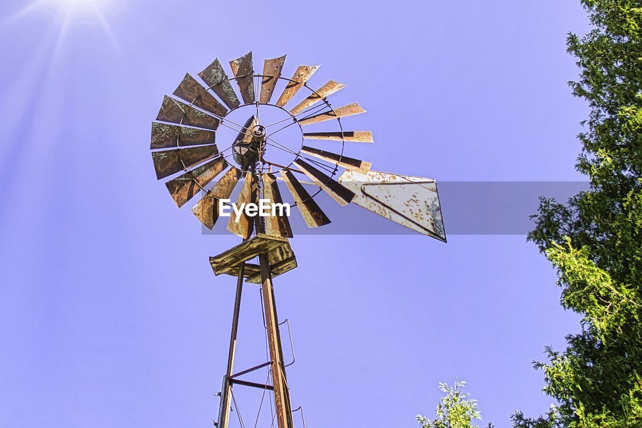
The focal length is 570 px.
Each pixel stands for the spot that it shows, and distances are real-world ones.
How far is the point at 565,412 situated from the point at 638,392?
0.83 meters

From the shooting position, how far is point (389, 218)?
5922mm

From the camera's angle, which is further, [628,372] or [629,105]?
[629,105]

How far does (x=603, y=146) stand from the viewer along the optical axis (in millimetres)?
6027

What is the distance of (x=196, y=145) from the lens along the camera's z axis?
5925mm

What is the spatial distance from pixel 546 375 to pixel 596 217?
1.61 m

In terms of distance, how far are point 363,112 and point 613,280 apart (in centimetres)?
300

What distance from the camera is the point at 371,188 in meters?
6.06

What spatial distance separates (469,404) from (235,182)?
4164 mm

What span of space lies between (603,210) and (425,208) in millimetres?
1731

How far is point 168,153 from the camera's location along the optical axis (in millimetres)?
5824

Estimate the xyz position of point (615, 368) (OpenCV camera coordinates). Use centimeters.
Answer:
(255, 134, 503)

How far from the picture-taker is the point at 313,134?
20.4ft

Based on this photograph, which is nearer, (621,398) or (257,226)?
(621,398)

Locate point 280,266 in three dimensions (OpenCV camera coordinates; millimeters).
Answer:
(-414, 527, 5812)

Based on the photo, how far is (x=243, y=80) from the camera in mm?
6036

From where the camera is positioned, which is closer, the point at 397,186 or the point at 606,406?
the point at 606,406

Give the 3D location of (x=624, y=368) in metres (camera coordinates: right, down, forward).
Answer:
(2.59, 1.32, 4.96)

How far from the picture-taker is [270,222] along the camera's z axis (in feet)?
19.1

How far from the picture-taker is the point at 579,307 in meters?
5.05

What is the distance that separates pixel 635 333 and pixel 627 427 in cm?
81
